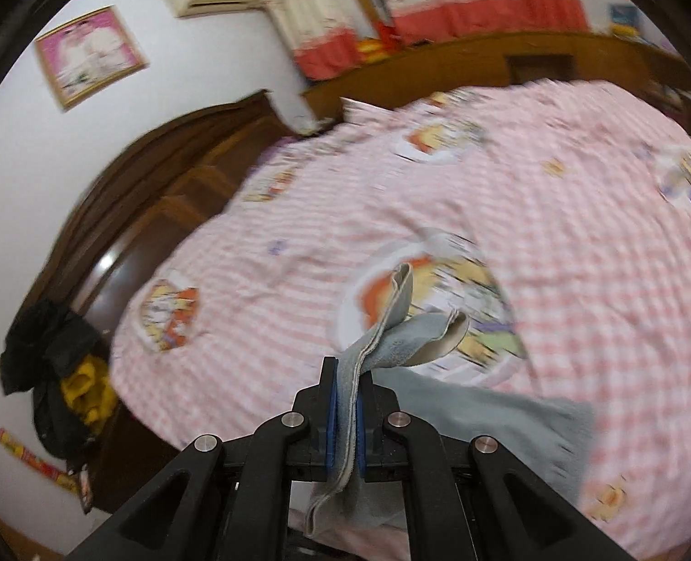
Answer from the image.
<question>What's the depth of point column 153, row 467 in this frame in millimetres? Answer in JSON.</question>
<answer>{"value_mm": 590}</answer>
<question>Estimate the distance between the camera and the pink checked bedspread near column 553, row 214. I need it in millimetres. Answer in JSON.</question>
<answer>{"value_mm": 372}</answer>
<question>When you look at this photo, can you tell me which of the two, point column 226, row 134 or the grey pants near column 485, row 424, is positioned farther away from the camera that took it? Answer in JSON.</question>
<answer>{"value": "point column 226, row 134"}</answer>
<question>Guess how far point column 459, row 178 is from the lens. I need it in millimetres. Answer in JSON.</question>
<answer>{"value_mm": 533}</answer>
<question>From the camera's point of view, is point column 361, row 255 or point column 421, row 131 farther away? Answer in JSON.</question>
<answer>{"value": "point column 421, row 131"}</answer>
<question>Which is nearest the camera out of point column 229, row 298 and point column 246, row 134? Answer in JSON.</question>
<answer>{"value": "point column 229, row 298"}</answer>
